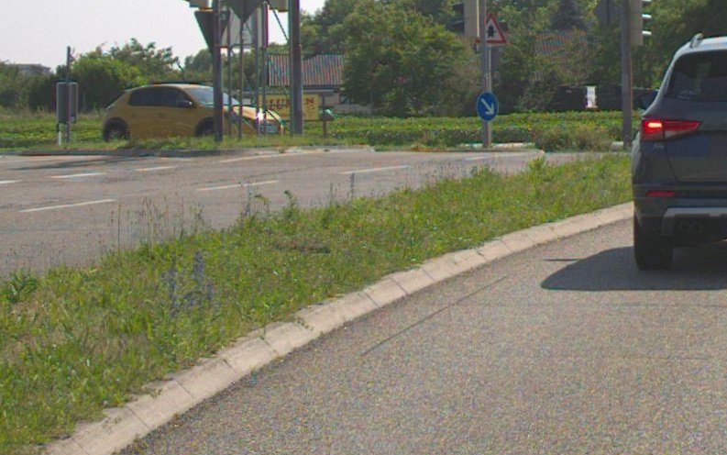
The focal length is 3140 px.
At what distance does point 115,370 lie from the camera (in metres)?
12.9

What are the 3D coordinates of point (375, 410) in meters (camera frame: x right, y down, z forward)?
(0.05, 0.74, 12.94)

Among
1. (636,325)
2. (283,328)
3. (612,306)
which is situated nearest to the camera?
(283,328)

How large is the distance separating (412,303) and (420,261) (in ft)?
5.03

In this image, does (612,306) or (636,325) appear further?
(612,306)

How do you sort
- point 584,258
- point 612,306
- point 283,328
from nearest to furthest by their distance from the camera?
point 283,328 < point 612,306 < point 584,258

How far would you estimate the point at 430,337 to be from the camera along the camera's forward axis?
53.0 feet

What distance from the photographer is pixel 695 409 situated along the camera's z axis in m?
13.0

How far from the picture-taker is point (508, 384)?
13989mm

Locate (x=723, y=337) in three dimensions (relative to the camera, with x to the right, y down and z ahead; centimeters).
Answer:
(185, 56, 1610)

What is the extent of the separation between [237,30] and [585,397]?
1488 inches

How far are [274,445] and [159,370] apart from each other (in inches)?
54.5

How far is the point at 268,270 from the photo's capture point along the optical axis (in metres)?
18.4

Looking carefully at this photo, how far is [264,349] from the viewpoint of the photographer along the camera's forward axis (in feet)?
48.0

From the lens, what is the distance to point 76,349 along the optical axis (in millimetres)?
13233

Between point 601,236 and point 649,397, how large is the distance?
11.3 metres

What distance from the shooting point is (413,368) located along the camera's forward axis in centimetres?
1461

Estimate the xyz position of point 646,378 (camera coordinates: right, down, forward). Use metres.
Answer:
(1.27, 0.67, 14.10)

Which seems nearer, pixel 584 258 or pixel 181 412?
pixel 181 412

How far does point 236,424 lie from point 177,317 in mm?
2000

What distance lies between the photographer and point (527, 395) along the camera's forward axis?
44.2 feet

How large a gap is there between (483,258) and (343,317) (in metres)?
4.60

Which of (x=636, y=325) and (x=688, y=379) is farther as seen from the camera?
(x=636, y=325)
